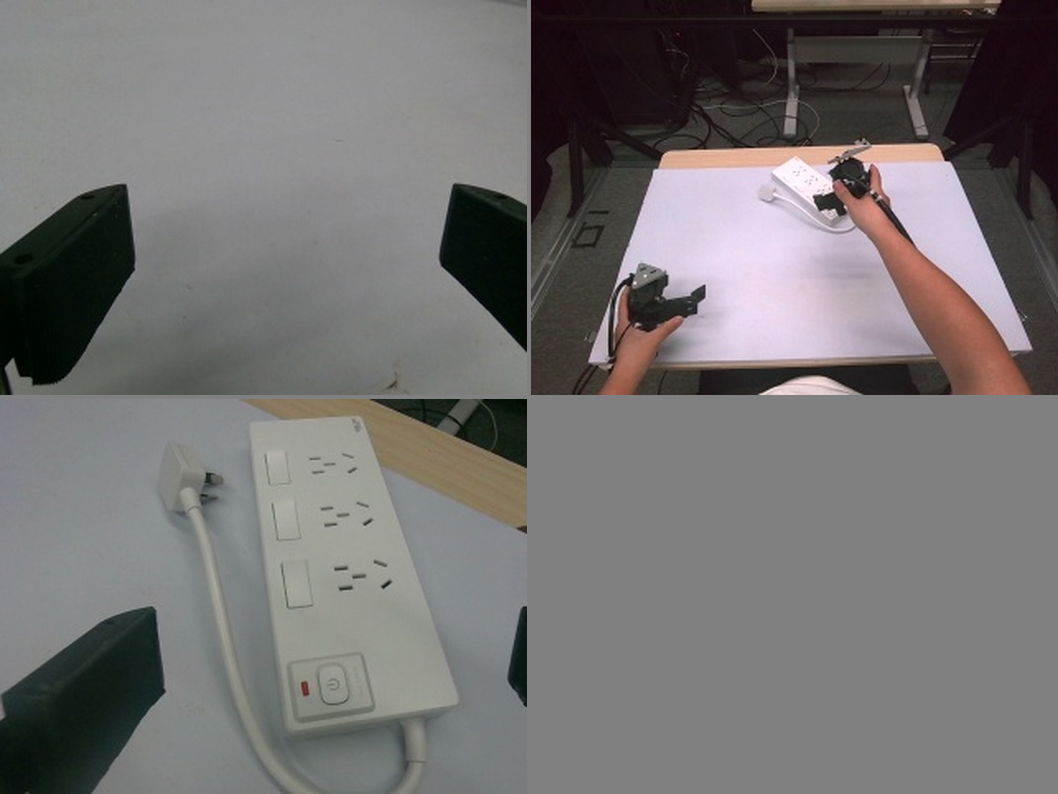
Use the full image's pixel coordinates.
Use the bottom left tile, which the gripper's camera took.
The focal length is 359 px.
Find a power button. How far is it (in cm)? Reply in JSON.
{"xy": [333, 685], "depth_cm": 16.8}
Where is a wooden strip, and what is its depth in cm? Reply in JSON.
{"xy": [488, 474], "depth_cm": 30.6}
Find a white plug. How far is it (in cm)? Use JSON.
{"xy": [181, 477], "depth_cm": 21.6}
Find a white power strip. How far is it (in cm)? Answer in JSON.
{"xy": [346, 573], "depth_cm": 20.0}
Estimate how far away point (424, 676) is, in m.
0.174
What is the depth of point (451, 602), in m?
0.222
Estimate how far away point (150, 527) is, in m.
0.239
